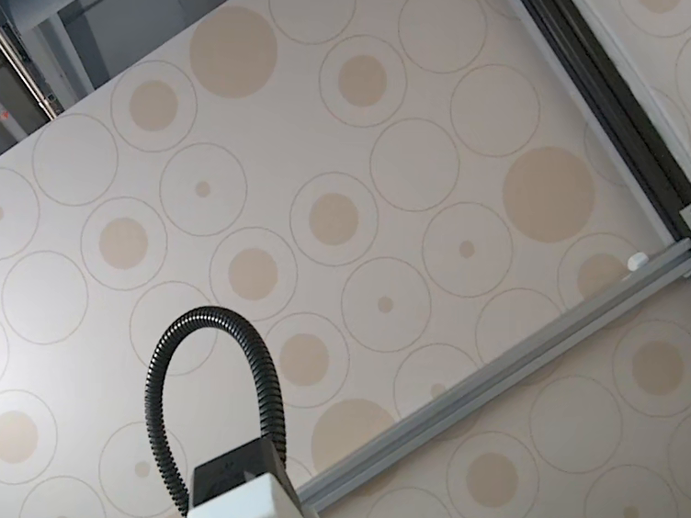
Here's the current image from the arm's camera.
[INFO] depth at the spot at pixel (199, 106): 75.2 cm.
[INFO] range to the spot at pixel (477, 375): 72.7 cm.
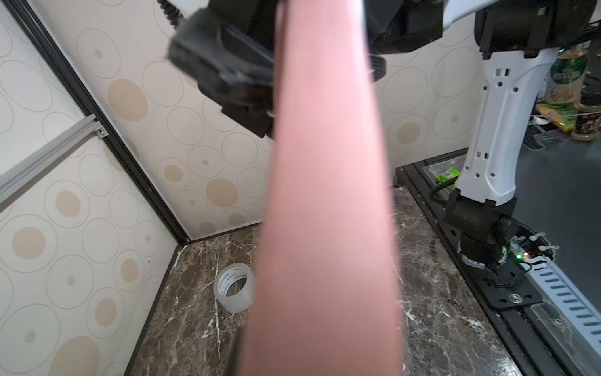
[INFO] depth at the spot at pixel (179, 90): 64.2 cm.
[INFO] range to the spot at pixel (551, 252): 51.3 cm.
